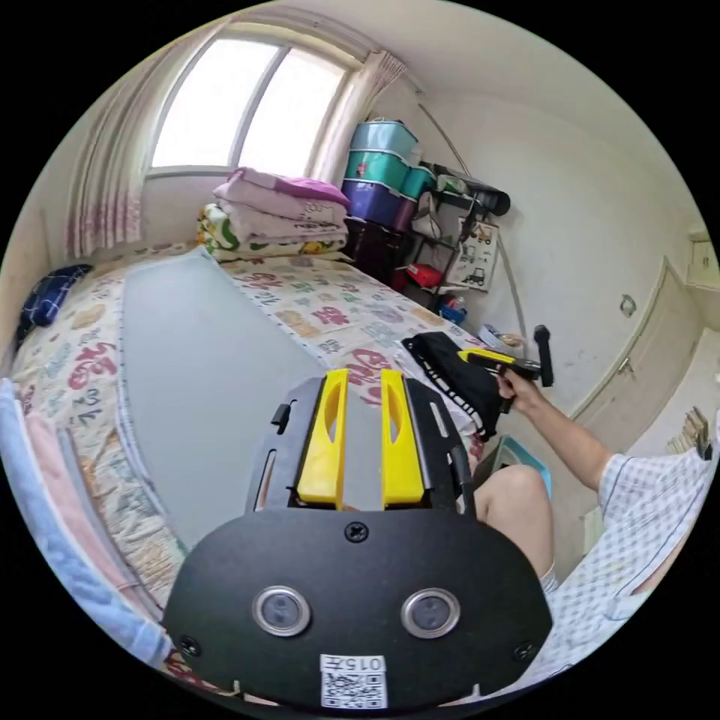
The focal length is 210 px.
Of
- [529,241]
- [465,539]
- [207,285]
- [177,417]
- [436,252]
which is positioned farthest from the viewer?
[436,252]

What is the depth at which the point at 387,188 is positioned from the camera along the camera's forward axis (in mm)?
1368

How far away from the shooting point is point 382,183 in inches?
51.72

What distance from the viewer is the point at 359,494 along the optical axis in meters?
0.33

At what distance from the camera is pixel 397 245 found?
1.87 m

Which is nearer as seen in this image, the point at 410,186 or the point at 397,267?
the point at 410,186

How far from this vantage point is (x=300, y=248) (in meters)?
1.16

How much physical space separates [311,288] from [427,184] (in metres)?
1.68

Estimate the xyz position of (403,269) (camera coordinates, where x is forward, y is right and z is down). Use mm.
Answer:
(1921, 409, -952)

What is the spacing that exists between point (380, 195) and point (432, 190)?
55.9 cm

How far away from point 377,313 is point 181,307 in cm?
79.4

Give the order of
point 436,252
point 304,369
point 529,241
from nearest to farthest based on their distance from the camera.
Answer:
1. point 304,369
2. point 529,241
3. point 436,252

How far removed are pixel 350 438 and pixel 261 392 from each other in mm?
212

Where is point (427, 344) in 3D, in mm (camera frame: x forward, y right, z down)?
(668, 218, -72)

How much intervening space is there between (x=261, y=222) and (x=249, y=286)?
1.400 feet

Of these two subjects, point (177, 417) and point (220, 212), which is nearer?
point (177, 417)

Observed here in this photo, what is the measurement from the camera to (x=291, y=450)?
7.3 cm

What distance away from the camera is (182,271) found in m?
0.72

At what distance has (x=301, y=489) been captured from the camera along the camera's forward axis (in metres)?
0.06

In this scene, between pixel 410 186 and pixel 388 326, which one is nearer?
pixel 388 326

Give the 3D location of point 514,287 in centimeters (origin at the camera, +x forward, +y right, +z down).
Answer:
(164.2, 149.1, -76.7)

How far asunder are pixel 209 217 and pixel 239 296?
0.72 metres

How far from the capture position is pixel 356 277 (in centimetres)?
129.4
